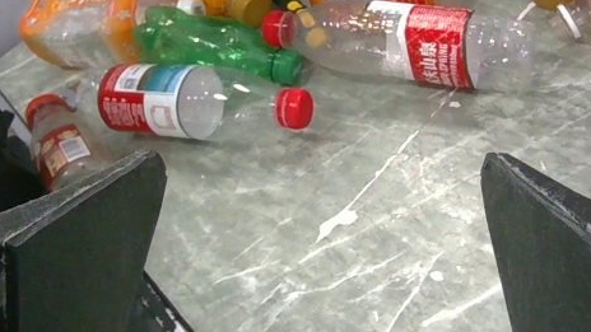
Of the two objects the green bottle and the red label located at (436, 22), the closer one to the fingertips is the red label.
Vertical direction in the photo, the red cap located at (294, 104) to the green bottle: up.
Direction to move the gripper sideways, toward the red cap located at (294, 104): left.
